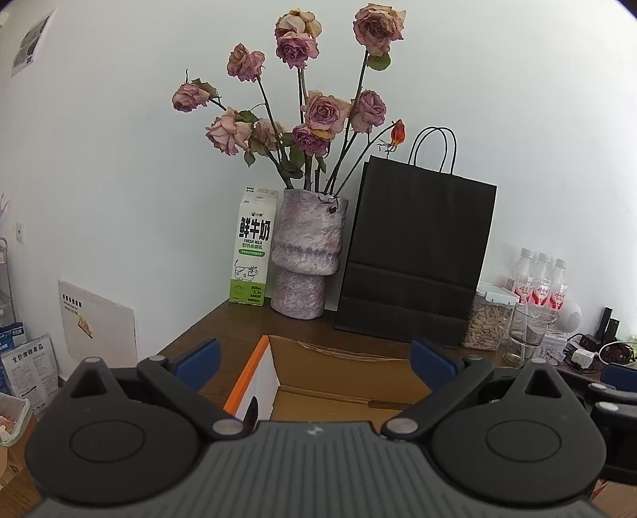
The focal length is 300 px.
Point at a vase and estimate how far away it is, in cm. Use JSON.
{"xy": [308, 238], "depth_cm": 52.6}
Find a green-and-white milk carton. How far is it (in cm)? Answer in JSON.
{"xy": [255, 227], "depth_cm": 56.4}
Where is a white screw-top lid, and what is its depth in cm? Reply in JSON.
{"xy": [494, 294], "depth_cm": 50.7}
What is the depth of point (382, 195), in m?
0.52
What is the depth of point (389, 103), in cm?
56.8
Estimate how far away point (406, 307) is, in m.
0.53
